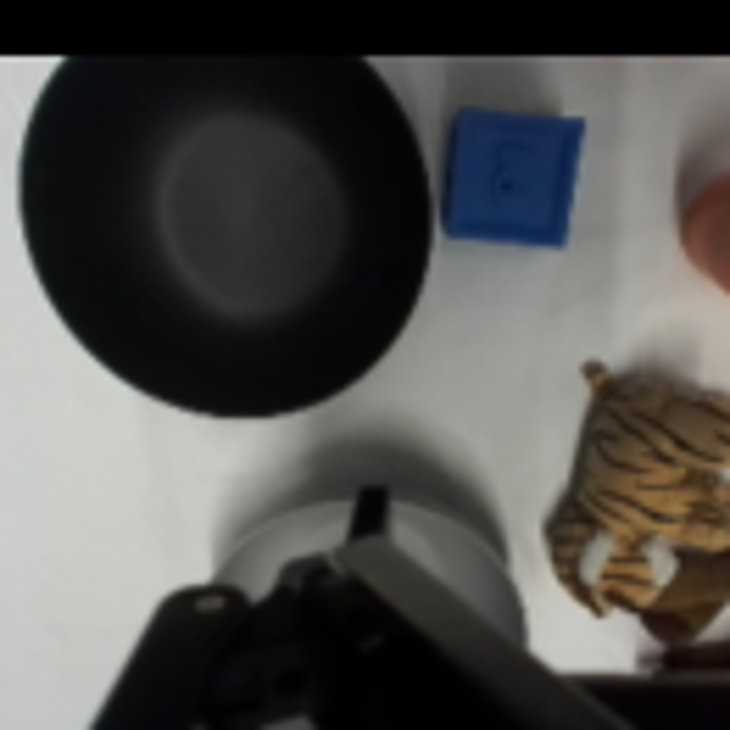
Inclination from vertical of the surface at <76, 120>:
20°
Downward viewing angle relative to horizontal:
77°
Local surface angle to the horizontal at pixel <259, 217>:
1°
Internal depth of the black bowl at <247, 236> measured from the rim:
2 inches
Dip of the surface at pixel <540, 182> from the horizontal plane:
1°
